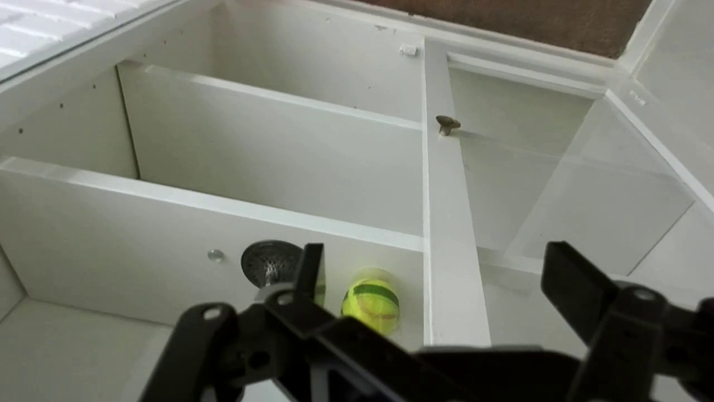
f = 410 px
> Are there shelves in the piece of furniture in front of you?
Yes, there are shelves.
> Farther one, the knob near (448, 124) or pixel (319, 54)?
Pixel (319, 54) is farther.
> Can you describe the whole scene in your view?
I see a white cabinet with its glass-paneled door open, viewed at a tilted angle. A yellow-green ball and a dark round object that looks like a shower head rest on one of the shelves, while the others I can see look empty. Black gripper fingers fill the bottom of the view.
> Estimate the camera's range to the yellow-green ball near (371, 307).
That's 41.9 centimeters.
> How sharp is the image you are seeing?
The image is a little soft, but the main objects are still easy to make out.
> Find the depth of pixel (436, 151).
The camera is 54.8 centimeters from pixel (436, 151).
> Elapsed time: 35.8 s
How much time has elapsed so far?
35.8 seconds have elapsed so far.
